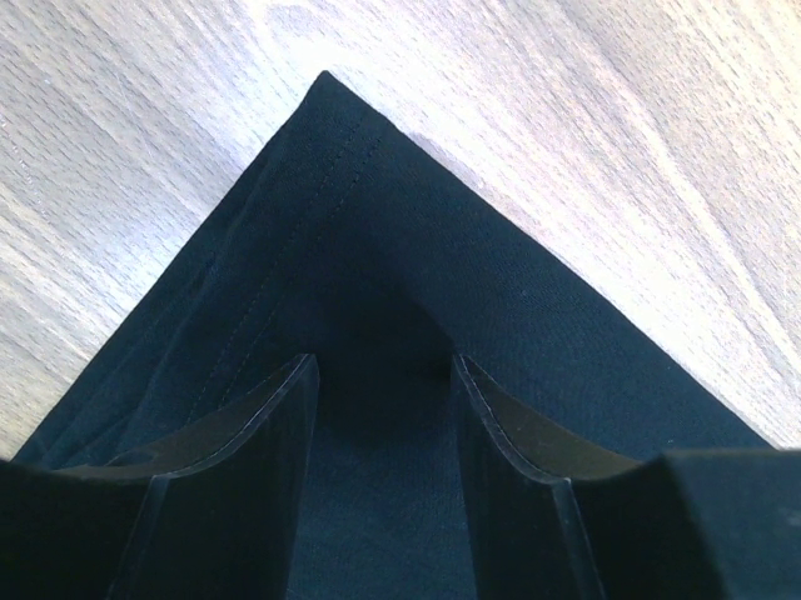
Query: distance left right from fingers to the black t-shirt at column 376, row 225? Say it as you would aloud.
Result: left: two millimetres
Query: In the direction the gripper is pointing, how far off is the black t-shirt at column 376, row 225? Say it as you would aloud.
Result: thirty-two millimetres
